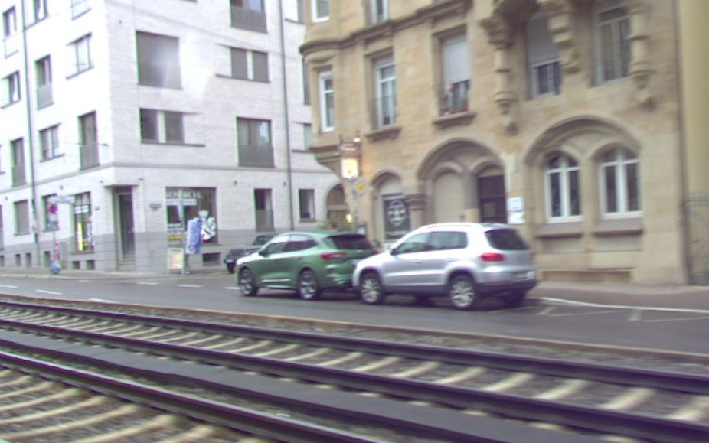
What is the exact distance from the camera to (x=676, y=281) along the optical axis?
15899 mm

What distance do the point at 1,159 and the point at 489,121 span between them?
37.1 m

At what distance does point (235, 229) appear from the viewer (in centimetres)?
4060

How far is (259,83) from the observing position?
139 ft

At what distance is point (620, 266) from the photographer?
55.6ft

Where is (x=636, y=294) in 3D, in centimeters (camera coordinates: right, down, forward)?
(605, 152, 1569)

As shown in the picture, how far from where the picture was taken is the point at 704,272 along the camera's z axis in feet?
53.9

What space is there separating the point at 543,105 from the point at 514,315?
657 centimetres

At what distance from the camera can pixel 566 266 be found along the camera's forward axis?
713 inches

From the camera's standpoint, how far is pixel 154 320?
15.0m

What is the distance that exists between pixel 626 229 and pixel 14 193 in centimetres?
3834

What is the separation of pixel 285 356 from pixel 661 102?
1053cm

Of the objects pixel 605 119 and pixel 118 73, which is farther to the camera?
pixel 118 73

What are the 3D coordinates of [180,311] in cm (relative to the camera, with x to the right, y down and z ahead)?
(-365, 189, 1710)

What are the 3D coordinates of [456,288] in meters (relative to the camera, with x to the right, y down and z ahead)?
(2.00, 1.25, 14.67)

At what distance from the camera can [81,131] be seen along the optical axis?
130 feet

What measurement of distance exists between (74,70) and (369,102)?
21.7 meters

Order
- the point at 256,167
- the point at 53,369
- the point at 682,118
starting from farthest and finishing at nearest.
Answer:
the point at 256,167
the point at 682,118
the point at 53,369

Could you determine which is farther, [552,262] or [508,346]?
[552,262]

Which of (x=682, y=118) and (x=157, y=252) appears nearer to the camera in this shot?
(x=682, y=118)

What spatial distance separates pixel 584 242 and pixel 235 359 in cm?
1133

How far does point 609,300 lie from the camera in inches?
596

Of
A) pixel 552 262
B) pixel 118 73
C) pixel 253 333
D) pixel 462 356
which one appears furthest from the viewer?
pixel 118 73
